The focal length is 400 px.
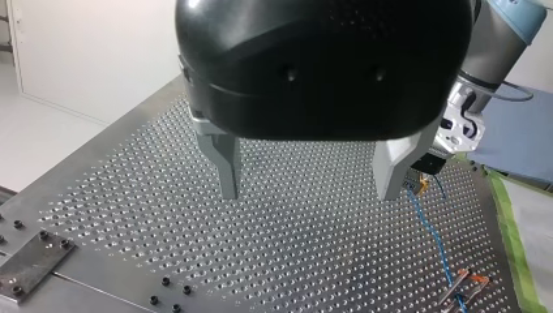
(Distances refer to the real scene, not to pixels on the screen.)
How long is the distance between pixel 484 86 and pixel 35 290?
0.621 metres

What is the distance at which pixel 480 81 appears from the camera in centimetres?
53.7

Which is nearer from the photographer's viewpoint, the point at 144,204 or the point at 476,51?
the point at 476,51

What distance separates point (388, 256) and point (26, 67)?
73.54 inches

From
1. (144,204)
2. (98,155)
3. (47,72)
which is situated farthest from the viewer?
(47,72)

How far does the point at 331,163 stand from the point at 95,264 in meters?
0.510

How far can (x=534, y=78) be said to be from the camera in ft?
4.570

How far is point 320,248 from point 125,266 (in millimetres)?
293

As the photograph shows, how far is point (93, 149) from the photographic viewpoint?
2.261ft

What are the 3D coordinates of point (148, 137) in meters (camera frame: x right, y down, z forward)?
(-0.254, -0.060, 0.759)

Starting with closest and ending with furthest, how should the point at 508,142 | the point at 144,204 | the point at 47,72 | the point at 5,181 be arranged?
1. the point at 144,204
2. the point at 508,142
3. the point at 5,181
4. the point at 47,72

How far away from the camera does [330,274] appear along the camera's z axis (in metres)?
0.603

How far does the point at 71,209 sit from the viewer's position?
0.572 metres

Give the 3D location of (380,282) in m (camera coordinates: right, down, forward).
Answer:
(0.154, 0.176, 0.616)

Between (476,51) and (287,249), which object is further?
(287,249)

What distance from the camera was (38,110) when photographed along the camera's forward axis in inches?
73.22

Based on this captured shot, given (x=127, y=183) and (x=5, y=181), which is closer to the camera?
(x=127, y=183)

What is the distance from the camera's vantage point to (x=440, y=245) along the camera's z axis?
71.6 centimetres

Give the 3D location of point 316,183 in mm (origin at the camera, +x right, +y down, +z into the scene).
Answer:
(70, 29, 784)

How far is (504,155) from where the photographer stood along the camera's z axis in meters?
1.088

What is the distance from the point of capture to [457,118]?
0.552 m

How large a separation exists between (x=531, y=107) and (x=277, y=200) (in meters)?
1.042

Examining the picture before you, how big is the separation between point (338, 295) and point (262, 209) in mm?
193
